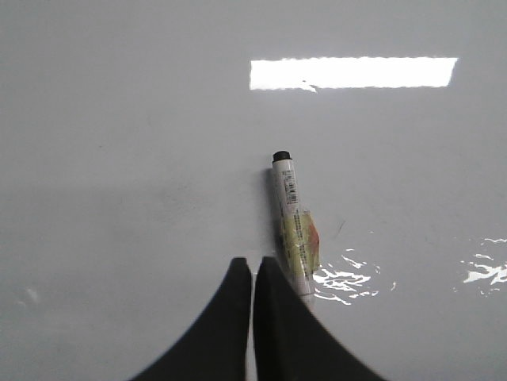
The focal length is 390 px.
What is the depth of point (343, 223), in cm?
31.4
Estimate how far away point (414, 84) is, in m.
0.34
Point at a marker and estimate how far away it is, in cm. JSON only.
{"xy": [299, 234], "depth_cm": 28.4}
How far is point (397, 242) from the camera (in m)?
0.32
